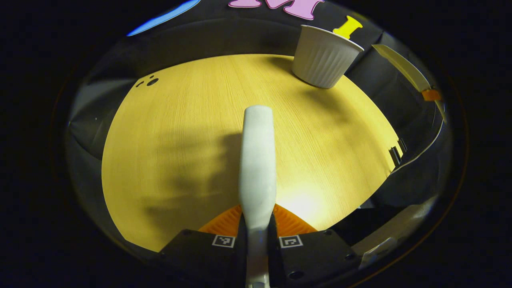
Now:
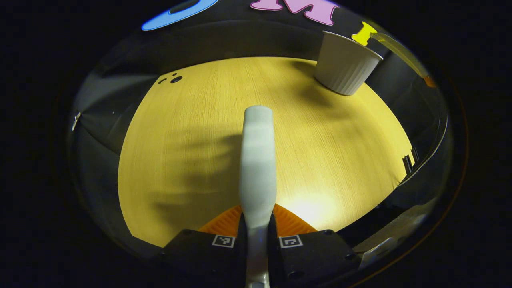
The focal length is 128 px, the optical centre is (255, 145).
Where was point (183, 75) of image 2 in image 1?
[159, 77]
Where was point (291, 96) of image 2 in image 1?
[267, 92]
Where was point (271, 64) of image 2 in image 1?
[247, 61]
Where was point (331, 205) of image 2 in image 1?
[312, 202]
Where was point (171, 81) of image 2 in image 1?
[147, 84]
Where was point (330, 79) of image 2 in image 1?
[307, 73]
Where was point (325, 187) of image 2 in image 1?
[303, 184]
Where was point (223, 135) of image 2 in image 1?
[194, 136]
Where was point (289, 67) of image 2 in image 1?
[266, 64]
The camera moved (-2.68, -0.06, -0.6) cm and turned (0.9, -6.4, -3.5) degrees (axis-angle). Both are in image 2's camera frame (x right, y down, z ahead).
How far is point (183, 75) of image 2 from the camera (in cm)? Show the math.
In image 1: (159, 77)
Lens distortion: too large to triangulate
Depth by eye ≈ 37.7 cm
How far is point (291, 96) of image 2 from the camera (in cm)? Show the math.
In image 1: (267, 92)
Lens distortion: too large to triangulate
Depth by eye ≈ 31.4 cm
